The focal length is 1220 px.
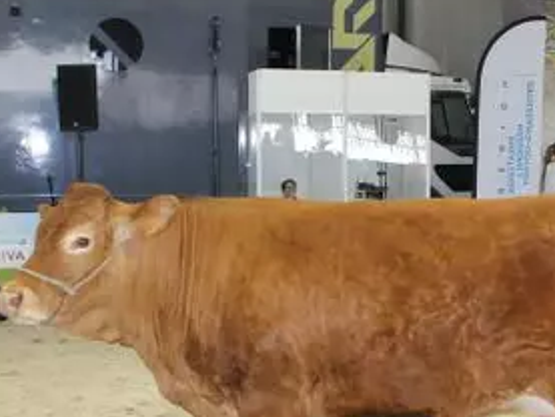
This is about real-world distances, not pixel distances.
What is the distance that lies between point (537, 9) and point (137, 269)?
36.1 feet

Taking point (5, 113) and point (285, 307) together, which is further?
point (5, 113)

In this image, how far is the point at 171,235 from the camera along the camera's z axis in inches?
170

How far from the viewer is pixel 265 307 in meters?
4.07

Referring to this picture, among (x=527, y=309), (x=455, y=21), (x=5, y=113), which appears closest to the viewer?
(x=527, y=309)

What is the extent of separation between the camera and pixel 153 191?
1153cm

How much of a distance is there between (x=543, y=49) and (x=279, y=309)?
10349mm

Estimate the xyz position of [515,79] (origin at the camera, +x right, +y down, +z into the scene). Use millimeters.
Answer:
(2632, -1430, 13446)

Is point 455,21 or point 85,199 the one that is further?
point 455,21

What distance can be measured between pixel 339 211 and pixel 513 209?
601mm

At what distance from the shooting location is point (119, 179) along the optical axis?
37.8 feet

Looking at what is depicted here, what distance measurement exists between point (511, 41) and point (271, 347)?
33.0 feet

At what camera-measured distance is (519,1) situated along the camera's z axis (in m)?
14.4

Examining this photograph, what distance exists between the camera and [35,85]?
11451 mm

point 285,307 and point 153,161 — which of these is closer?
point 285,307

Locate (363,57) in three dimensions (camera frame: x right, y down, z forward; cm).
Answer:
(84, -146, 1198)

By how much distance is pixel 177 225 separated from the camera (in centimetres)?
433

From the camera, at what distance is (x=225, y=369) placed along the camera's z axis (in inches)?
162

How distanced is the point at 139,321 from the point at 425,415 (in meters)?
1.05

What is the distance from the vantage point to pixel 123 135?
11507 mm

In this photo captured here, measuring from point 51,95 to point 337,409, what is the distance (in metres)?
7.84

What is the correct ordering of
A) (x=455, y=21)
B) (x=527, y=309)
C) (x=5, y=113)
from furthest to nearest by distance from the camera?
(x=455, y=21) > (x=5, y=113) > (x=527, y=309)

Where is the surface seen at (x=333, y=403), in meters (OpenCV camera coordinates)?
(0.19, 0.66, 4.11)
